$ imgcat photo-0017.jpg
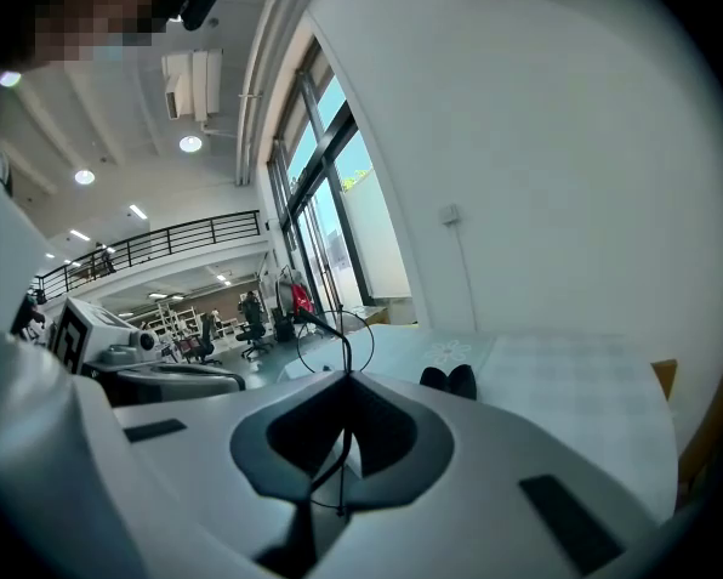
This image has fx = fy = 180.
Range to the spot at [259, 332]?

Around 3.47 m.

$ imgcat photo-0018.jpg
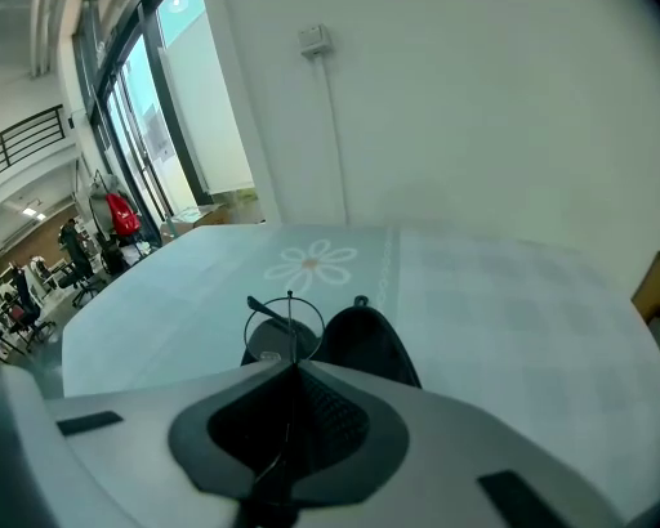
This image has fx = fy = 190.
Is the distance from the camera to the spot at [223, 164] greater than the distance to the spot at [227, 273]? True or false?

True.

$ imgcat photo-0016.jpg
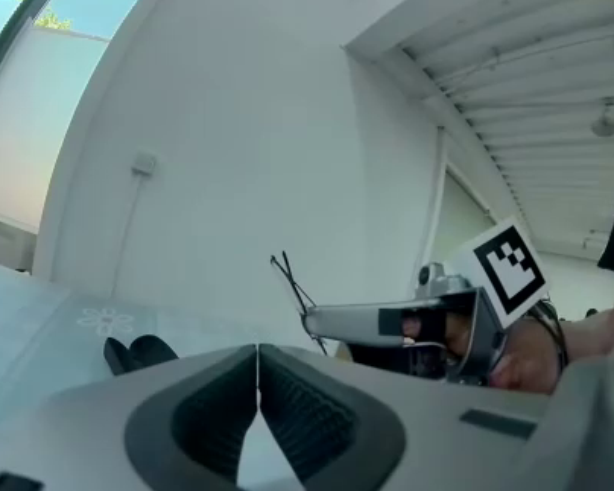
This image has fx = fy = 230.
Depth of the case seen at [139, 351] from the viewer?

Around 0.39 m.

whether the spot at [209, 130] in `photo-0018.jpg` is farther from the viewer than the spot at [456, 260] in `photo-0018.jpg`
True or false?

True.

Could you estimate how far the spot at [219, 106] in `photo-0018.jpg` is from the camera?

Around 0.90 m.

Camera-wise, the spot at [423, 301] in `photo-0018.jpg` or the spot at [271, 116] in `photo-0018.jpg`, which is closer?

The spot at [423, 301] in `photo-0018.jpg`.

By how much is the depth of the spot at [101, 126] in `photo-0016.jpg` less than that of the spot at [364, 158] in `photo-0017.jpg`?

0.95 m.

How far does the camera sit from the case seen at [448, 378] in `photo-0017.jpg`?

Around 0.43 m.

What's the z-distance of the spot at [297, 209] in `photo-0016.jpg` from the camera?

Around 1.16 m.

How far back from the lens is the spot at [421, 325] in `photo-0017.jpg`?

Around 1.17 m.

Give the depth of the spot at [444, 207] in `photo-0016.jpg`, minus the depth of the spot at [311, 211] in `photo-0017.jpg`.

-0.59 m.

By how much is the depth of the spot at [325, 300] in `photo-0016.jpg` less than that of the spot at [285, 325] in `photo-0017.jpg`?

2.38 m.

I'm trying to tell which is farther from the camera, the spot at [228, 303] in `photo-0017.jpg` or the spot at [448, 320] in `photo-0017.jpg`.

The spot at [228, 303] in `photo-0017.jpg`.

